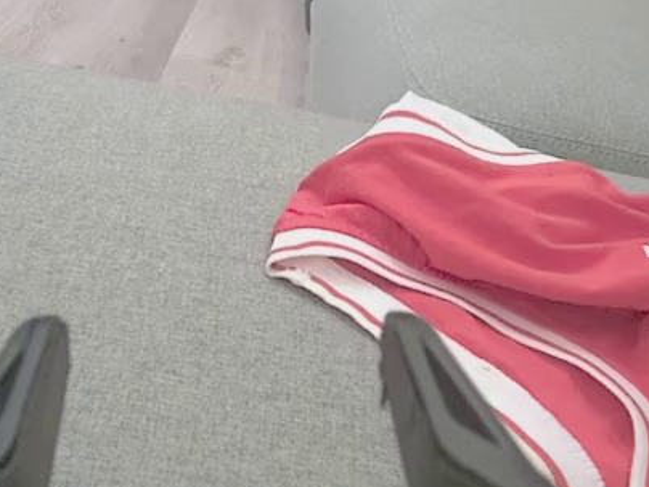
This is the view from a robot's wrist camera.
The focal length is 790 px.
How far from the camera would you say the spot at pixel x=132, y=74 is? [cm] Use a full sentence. The z-distance from the camera to the spot at pixel x=132, y=74 is 142 cm.
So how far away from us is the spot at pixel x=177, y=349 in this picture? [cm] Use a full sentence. The camera is separated from the spot at pixel x=177, y=349 by 25 cm.
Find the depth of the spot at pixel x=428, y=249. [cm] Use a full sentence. Relative to the camera, the spot at pixel x=428, y=249 sits at a depth of 29 cm.
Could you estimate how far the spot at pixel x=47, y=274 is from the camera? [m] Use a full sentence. Measured from the camera, the spot at pixel x=47, y=274 is 0.26 m away.
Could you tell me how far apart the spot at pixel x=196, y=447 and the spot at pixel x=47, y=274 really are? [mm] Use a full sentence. The Euclidean distance from the spot at pixel x=196, y=447 to the spot at pixel x=47, y=274 measures 89 mm.
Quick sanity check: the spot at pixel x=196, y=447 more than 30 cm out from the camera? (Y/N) N
